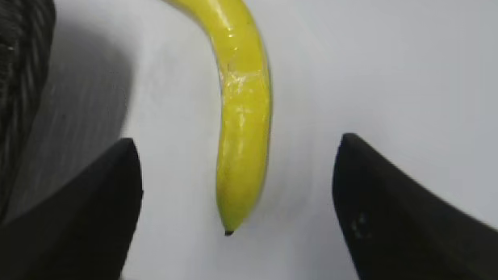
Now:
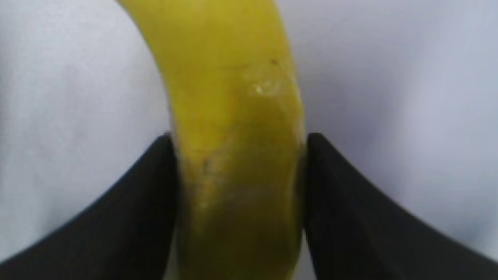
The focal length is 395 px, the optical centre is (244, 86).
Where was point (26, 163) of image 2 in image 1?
[146, 90]
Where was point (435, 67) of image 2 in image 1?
[312, 41]
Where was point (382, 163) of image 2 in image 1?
[296, 84]
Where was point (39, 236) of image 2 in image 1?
[150, 123]
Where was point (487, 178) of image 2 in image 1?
[346, 90]
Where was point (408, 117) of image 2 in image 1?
[304, 63]
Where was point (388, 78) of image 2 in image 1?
[293, 47]
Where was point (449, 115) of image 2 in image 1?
[322, 61]
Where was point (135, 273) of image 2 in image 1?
on the gripper
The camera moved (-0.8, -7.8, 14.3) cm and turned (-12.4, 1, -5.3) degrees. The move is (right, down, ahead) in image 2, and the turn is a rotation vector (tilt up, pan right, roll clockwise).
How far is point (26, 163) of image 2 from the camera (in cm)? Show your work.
Same point in image 1: (146, 90)
Lens distortion: small
Without the rotation = (146, 90) rotated by (12.4, -1, 5.3) degrees = (140, -7)
Shift in y = -7 - 163 = -170 px
Pixels from centre = -7 - 86 = -93 px
Depth = (focal length * move down - pixels from centre * move ahead) / shift = (395 * (-7.8) - (-93) * 14.3) / (-170) = (-3081 - (-1329.9)) / (-170) = -1751.1 / (-170) = 10.3 cm
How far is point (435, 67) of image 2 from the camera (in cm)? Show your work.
Same point in image 1: (312, 41)
Lens distortion: small
Without the rotation = (312, 41) rotated by (12.4, -1, 5.3) degrees = (316, -42)
Shift in x = 316 - 435 = -119 px
Pixels from centre = 316 - 244 = 72 px
Depth = (focal length * move right - pixels from centre * move ahead) / shift = (395 * (-0.8) - 72 * 14.3) / (-119) = (-316 - 1029.6) / (-119) = -1345.6 / (-119) = 11.3 cm
